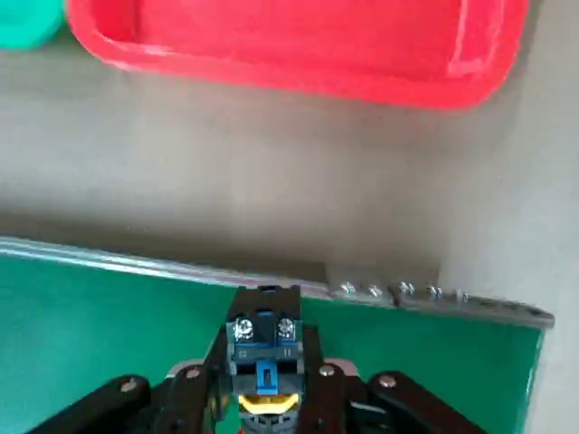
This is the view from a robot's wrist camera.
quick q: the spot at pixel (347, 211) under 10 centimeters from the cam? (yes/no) No.
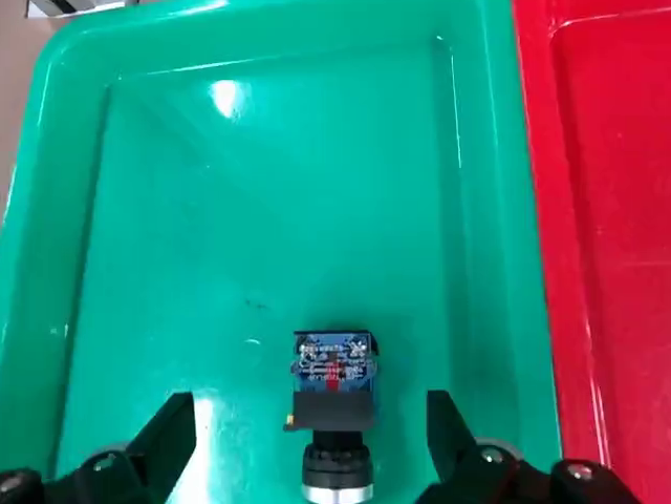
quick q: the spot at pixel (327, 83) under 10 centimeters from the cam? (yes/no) No.
